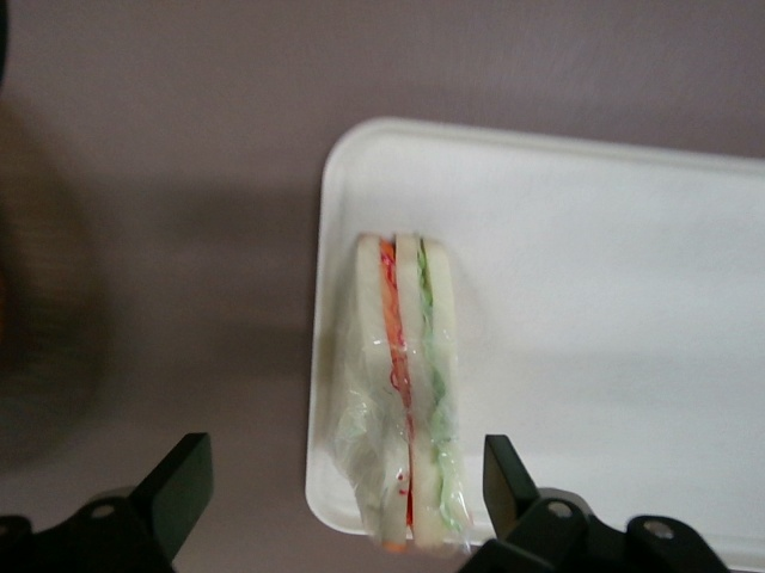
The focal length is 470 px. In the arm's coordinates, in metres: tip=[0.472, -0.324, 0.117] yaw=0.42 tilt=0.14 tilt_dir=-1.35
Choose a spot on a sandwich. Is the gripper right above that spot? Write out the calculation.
Sandwich: at (407, 382)
Where the gripper would land: (362, 363)
Error right in the image ≈ 0.021 m
Error up in the image ≈ -0.006 m
Image right, in the arm's axes = (cos(yaw), sin(yaw)) = (cos(0.42), sin(0.42)) = (0.913, 0.408)
Image up, in the arm's axes = (-sin(yaw), cos(yaw)) = (-0.408, 0.913)
Move = error right * image right + error up * image up = 0.021 * (0.913, 0.408) + (-0.006) * (-0.408, 0.913) = (0.022, 0.003) m
New position = tip + move = (0.472, -0.324) + (0.022, 0.003) = (0.494, -0.321) m
Distance to move = sqrt(0.022^2 + 0.003^2) = 0.022 m
Lined up (within 0.02 m)? 0.022 >= 0.02, so no
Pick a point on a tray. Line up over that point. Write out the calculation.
Tray: at (597, 300)
Where the gripper would land: (362, 363)
Error right in the image ≈ 0.133 m
Error up in the image ≈ 0.013 m
Image right, in the arm's axes = (cos(yaw), sin(yaw)) = (cos(0.42), sin(0.42)) = (0.913, 0.408)
Image up, in the arm's axes = (-sin(yaw), cos(yaw)) = (-0.408, 0.913)
Move = error right * image right + error up * image up = 0.133 * (0.913, 0.408) + 0.013 * (-0.408, 0.913) = (0.116, 0.066) m
New position = tip + move = (0.472, -0.324) + (0.116, 0.066) = (0.588, -0.258) m
Distance to move = sqrt(0.116^2 + 0.066^2) = 0.133 m
Lined up before the move (within 0.02 m)? 0.133 >= 0.02, so no
